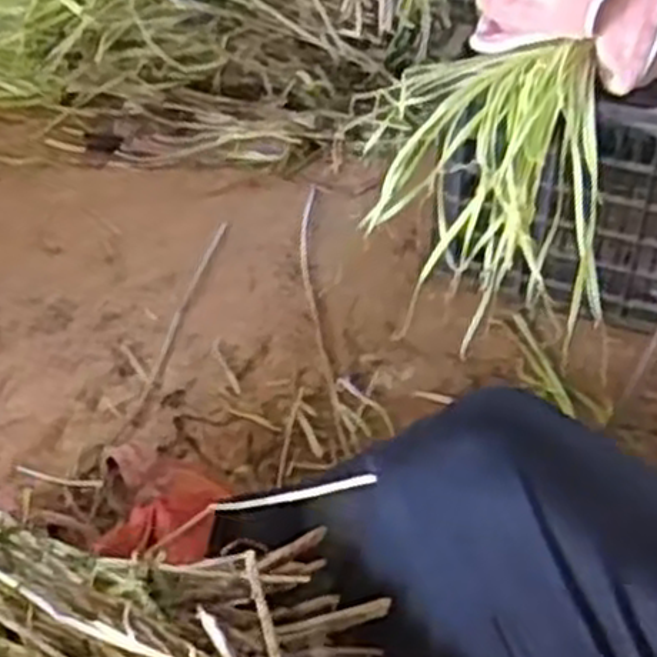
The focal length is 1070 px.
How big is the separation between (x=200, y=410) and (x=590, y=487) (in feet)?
2.130

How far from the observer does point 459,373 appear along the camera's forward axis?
3.717 feet

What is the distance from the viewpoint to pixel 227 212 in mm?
1349

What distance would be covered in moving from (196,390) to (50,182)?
0.441 metres

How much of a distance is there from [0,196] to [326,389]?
0.548m

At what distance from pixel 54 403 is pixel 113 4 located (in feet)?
2.336

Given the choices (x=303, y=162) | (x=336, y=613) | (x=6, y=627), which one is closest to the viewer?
(x=6, y=627)

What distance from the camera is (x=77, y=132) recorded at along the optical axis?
4.872 feet

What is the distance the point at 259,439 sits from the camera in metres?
1.076

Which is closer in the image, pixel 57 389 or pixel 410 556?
pixel 410 556

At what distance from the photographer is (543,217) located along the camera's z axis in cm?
116.0

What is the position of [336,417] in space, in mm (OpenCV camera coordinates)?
(8, 92, 1096)

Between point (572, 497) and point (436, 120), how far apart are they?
0.604 meters

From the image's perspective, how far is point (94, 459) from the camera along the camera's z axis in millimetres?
1051

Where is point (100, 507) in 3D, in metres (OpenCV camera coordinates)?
(-0.215, 0.169, 1.002)

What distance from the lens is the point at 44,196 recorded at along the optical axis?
1.386 meters

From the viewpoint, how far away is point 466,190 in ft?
3.876

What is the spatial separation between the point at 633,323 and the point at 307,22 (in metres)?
0.665

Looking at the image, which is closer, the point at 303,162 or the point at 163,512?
the point at 163,512

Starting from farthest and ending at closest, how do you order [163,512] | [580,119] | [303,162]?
[303,162]
[580,119]
[163,512]

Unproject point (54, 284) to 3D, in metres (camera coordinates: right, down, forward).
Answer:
(-0.322, -0.051, 1.259)

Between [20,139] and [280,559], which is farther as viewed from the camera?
[20,139]

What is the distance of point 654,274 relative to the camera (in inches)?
45.38
